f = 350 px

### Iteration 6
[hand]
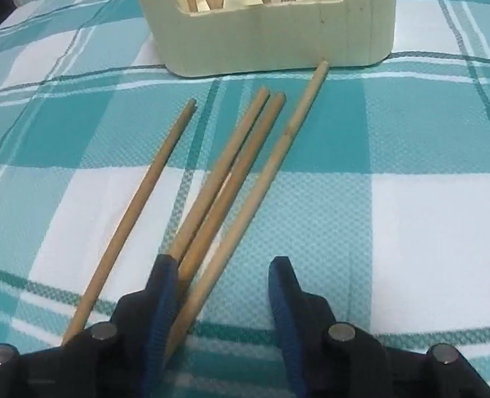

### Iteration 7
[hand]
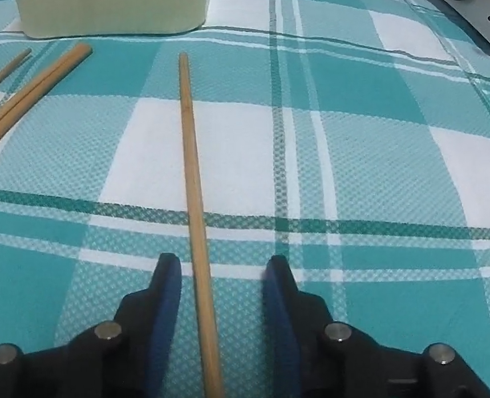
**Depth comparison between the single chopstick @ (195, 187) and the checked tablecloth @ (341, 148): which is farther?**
checked tablecloth

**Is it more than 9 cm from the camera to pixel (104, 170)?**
yes

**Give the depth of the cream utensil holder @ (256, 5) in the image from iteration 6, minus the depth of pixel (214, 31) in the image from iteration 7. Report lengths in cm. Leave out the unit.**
-7.1

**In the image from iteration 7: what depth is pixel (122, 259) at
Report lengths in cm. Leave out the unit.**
12.7

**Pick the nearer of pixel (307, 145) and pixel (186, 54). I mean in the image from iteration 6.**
pixel (307, 145)

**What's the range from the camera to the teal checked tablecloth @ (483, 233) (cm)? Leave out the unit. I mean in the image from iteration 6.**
13.2

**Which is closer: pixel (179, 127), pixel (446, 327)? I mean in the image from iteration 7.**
pixel (446, 327)

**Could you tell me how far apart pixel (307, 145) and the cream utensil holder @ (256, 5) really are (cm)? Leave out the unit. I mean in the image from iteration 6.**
8.2

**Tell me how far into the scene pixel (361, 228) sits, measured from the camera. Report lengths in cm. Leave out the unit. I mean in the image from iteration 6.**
14.7

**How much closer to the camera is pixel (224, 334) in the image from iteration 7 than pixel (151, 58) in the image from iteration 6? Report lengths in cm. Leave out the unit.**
13.2

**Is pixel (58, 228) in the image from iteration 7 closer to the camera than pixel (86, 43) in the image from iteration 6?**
yes

